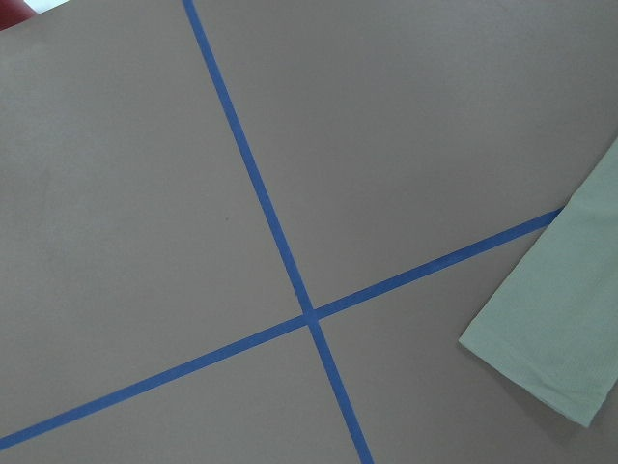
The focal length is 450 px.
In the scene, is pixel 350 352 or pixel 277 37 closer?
pixel 350 352

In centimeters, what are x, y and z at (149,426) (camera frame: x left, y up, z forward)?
(14.3, -17.1, 40.0)

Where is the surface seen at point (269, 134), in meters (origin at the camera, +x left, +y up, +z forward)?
(0.038, 0.095, 0.430)

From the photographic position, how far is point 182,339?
40.8 centimetres

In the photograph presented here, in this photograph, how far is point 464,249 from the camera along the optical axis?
1.306 feet

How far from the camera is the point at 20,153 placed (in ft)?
1.477

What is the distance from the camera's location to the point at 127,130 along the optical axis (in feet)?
1.455

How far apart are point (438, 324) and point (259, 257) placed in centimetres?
17.0

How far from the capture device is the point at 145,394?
40.4 cm

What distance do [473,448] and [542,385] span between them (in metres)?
0.078

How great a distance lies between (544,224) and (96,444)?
0.444 meters

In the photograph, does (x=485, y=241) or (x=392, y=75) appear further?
(x=392, y=75)

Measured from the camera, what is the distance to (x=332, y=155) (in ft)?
1.383

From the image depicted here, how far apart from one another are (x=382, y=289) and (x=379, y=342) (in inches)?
1.82

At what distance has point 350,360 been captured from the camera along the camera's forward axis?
39.3 centimetres

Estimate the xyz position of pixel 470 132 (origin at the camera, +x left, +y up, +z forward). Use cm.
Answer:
(-14.8, 9.3, 41.3)

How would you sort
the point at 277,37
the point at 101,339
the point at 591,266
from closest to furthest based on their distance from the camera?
the point at 591,266, the point at 101,339, the point at 277,37

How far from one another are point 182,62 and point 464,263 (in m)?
0.333

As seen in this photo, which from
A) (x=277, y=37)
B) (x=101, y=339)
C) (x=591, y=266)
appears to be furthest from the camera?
(x=277, y=37)

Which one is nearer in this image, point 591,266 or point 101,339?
point 591,266

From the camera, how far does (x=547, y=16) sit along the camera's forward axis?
0.423 metres

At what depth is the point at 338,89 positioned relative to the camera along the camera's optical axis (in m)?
0.431

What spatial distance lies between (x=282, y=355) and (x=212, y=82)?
27.0cm
